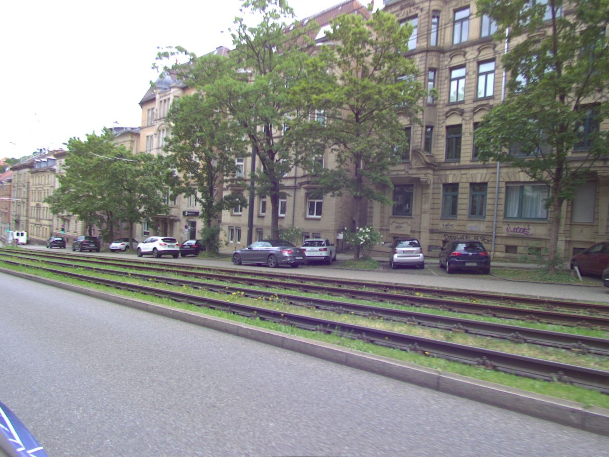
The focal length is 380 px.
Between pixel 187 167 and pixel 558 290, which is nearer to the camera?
pixel 558 290

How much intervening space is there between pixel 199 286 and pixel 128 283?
3.10m

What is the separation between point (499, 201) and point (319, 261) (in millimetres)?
10396

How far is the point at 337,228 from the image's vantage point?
28.6 metres

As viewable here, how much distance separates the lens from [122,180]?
131 ft

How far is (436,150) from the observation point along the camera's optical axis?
76.0ft

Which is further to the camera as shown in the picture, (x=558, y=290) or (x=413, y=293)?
(x=558, y=290)

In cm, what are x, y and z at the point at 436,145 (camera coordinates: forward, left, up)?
(2309, -805, 492)

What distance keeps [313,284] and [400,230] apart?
14.1 metres

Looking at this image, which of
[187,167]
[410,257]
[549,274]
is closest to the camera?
[549,274]

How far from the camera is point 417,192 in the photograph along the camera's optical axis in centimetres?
2399

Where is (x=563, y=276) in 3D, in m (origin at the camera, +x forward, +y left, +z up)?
(13.86, -9.46, -1.69)

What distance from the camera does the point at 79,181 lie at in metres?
39.9

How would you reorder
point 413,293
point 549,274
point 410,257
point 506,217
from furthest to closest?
point 506,217
point 410,257
point 549,274
point 413,293

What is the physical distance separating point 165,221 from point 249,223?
57.2ft

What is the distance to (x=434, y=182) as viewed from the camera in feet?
75.9

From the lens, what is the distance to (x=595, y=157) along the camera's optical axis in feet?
47.8

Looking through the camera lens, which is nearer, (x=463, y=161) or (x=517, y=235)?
(x=517, y=235)

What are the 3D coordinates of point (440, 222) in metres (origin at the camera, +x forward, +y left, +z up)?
(22.99, -8.23, 0.38)

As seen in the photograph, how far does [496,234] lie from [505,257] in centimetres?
127

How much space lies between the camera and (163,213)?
36930 millimetres

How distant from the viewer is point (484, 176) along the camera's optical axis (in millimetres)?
21321

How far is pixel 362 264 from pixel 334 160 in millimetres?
11379
